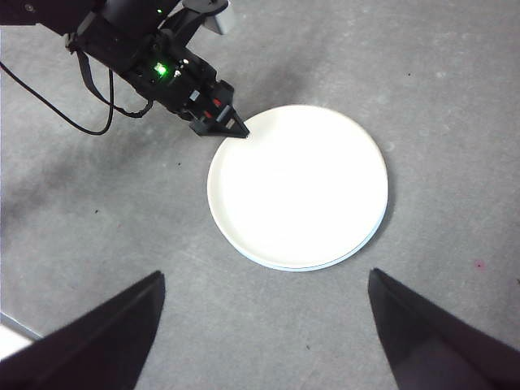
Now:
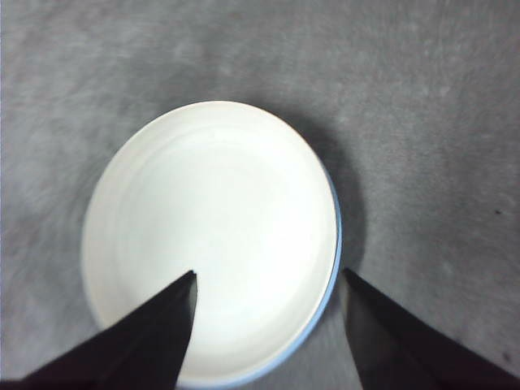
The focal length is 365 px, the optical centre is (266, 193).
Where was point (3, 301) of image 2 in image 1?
[17, 185]
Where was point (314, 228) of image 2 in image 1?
[251, 152]
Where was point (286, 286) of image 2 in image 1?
[231, 178]
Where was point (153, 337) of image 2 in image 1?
on the gripper
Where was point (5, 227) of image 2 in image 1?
[26, 140]
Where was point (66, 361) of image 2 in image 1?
on the gripper
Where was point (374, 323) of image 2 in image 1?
on the gripper
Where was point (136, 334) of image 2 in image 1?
on the gripper
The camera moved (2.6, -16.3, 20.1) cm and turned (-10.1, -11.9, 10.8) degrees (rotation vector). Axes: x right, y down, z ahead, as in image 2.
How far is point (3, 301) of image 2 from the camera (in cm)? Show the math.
Same point in image 1: (17, 185)
Lens distortion: small
Corrected for the turn = (17, 185) rotated by (10.1, 11.9, -10.8) degrees = (111, 160)
Shift in y = 160 - 301 = -141 px
Pixels from centre = 160 - 193 = -33 px
Depth = (focal length * move down - pixels from centre * move ahead) / shift = (365 * (-16.3) - (-33) * 20.1) / (-141) = (-5949.5 - (-663.3)) / (-141) = -5286.2 / (-141) = 37.5 cm
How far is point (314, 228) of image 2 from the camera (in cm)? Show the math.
Same point in image 1: (251, 152)
Lens distortion: small
Corrected for the turn = (251, 152) rotated by (10.1, 11.9, -10.8) degrees = (314, 81)
Shift in y = 81 - 228 = -147 px
Pixels from centre = 81 - 193 = -112 px
Depth = (focal length * move down - pixels from centre * move ahead) / shift = (365 * (-16.3) - (-112) * 20.1) / (-147) = (-5949.5 - (-2251.2)) / (-147) = -3698.3 / (-147) = 25.2 cm
